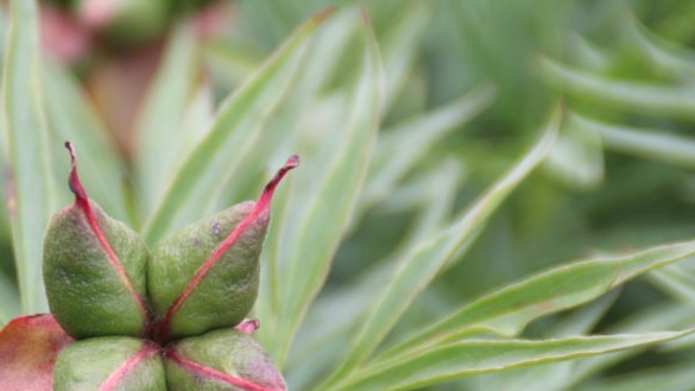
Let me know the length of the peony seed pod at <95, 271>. Approximately 31 mm
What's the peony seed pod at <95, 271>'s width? Approximately 17 mm
